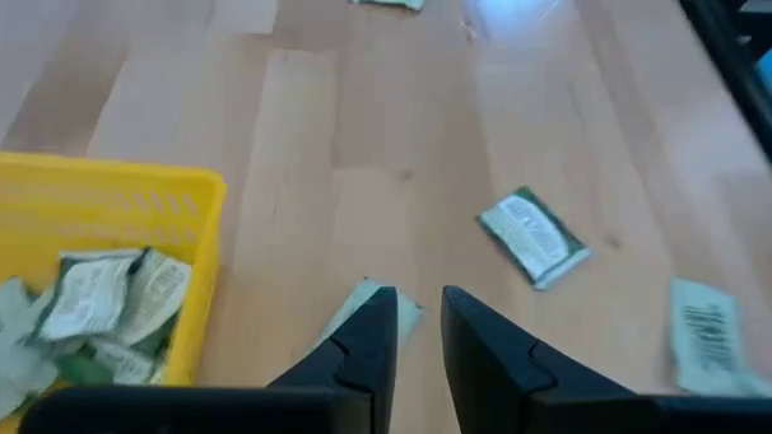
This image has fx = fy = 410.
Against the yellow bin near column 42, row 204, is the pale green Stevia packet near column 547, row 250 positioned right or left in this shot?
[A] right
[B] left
A
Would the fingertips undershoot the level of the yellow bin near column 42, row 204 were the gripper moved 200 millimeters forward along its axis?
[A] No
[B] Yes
A
